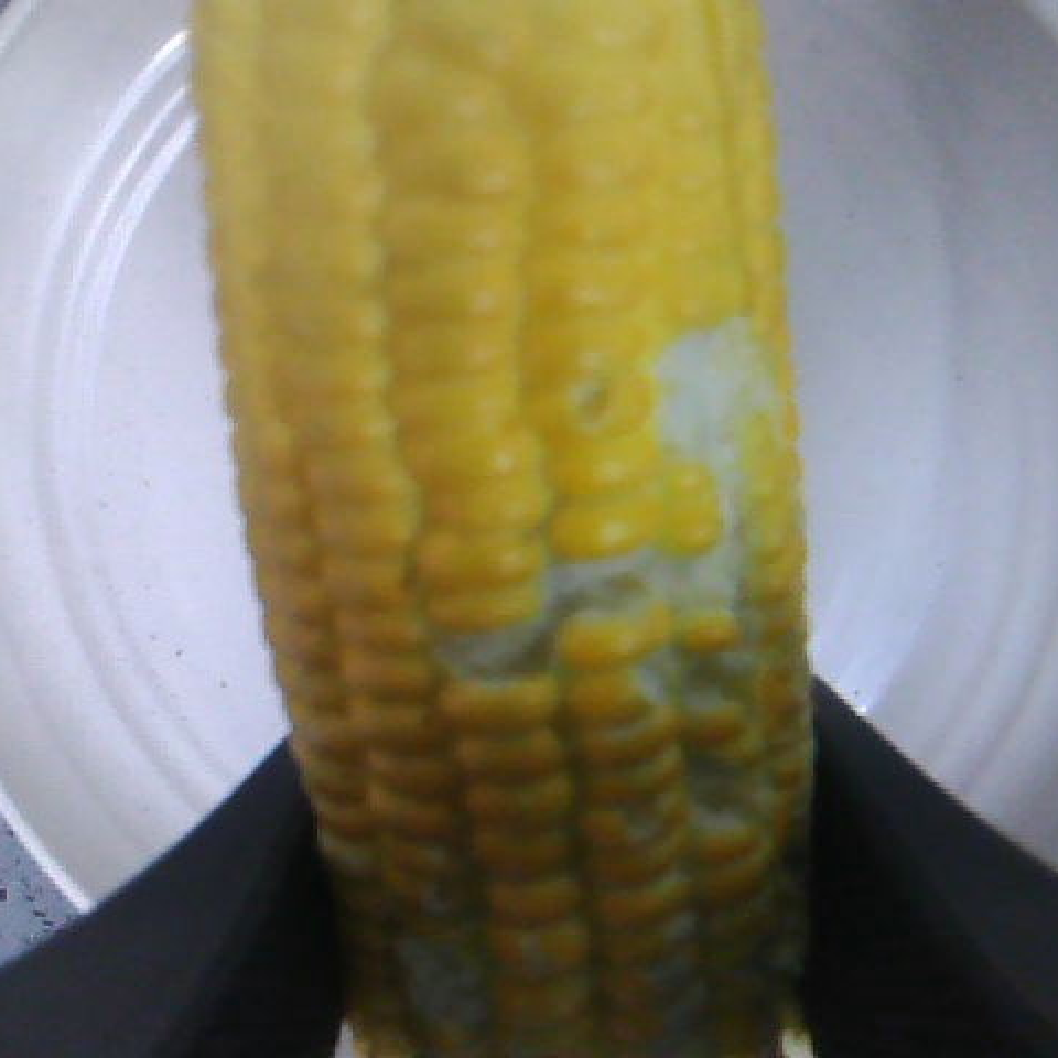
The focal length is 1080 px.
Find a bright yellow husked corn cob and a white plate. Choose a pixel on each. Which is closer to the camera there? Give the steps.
Bright yellow husked corn cob: at (497, 252), depth ≈ 7.3 cm
White plate: at (1021, 406), depth ≈ 15.2 cm
Comparison: 7.3 < 15.2
Closer: bright yellow husked corn cob
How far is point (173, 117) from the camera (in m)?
0.174
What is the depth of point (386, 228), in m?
0.073
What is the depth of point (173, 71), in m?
0.171
